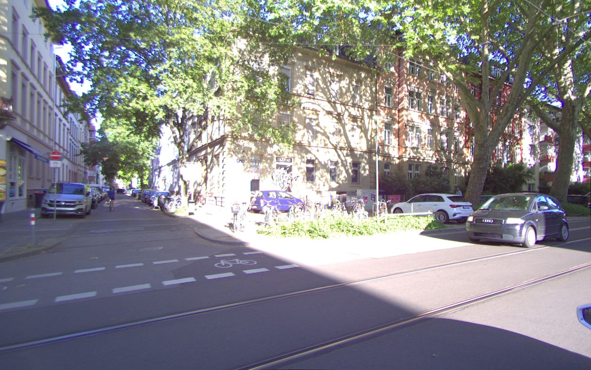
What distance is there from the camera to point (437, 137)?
32500mm

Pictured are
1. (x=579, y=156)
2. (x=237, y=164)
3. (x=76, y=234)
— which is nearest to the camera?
(x=76, y=234)

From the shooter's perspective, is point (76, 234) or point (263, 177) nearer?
point (76, 234)

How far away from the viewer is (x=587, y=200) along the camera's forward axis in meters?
24.2

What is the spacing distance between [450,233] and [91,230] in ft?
43.7

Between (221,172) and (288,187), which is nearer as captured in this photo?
(221,172)

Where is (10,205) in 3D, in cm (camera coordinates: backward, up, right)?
(-1826, -108, -1728)

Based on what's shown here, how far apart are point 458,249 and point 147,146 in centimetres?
4433

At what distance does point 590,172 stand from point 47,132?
250ft

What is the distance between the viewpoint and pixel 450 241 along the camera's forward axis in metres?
9.23

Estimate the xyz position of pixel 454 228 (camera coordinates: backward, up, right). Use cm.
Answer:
(-1281, -169, 664)

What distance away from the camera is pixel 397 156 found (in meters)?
29.9

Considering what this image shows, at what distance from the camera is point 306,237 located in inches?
396

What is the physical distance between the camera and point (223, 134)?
2092 cm

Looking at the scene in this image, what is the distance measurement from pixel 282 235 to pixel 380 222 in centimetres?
379

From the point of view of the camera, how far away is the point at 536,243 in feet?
28.9

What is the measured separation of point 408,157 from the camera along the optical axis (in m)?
30.0

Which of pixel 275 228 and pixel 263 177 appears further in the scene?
pixel 263 177

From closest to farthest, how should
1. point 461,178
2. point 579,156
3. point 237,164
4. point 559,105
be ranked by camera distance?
point 237,164, point 559,105, point 461,178, point 579,156

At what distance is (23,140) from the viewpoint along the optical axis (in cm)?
2027

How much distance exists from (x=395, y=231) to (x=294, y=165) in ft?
45.4

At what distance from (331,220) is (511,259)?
5515mm

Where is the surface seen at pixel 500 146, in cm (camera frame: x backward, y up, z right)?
(-3545, 453, 2367)
